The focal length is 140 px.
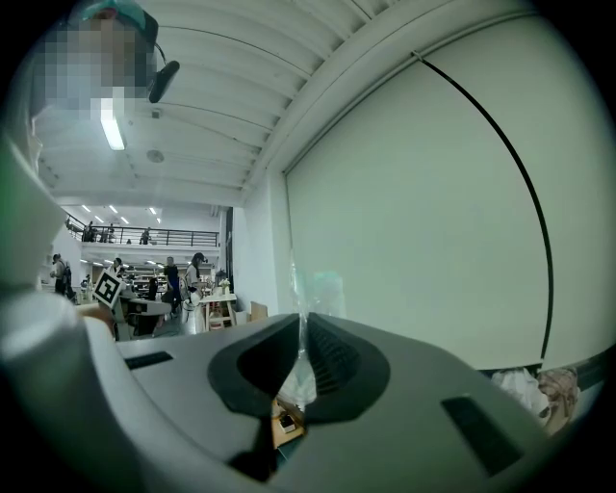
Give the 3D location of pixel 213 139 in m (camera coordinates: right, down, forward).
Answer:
(-1.089, -1.258, 1.328)

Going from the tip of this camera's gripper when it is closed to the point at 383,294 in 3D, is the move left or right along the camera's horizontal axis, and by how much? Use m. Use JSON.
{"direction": "right", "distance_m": 0.468}

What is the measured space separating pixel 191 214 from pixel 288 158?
4983mm

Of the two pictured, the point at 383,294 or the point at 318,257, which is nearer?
the point at 383,294

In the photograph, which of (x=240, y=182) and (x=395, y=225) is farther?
(x=240, y=182)

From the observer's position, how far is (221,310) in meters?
2.254

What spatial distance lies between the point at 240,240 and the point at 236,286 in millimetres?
1124

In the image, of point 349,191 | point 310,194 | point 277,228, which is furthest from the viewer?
point 277,228

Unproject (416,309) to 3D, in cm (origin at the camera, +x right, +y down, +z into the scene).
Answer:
(57.9, 33.6, 61.1)

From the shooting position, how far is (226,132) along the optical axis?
4.248 ft

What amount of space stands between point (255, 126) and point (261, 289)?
1.942 metres

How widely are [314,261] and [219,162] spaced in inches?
75.08

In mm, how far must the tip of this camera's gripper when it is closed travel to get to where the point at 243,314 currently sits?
2658

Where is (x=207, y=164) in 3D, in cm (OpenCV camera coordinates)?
(-140.5, -116.5, 170.5)

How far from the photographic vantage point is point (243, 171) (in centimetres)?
204.3

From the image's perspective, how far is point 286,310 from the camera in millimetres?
1388

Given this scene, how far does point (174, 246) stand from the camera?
4.152 metres

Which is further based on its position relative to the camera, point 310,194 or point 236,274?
point 236,274

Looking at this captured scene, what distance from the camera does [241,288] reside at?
2.702 m

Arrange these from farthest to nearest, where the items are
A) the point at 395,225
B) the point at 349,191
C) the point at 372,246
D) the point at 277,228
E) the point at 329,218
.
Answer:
the point at 277,228, the point at 329,218, the point at 349,191, the point at 372,246, the point at 395,225

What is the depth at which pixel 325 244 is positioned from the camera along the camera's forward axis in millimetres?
1164

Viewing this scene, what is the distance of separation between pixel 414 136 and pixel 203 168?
97.46 inches

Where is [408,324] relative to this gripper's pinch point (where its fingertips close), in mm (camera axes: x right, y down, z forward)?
(568, 376, 526)

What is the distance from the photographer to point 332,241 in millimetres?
1102

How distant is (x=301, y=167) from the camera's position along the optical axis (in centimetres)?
145.4

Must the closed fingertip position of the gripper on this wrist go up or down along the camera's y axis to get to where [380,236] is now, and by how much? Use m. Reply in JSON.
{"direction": "up", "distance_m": 0.103}

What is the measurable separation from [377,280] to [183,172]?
279.9 cm
